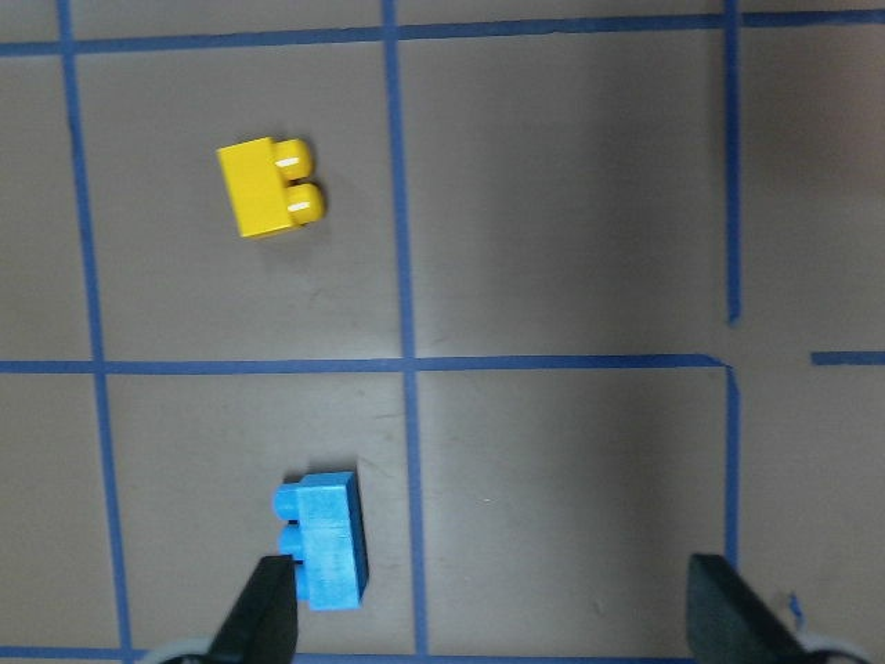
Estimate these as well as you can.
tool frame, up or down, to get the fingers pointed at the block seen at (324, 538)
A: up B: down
B
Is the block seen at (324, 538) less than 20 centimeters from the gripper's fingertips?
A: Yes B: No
B
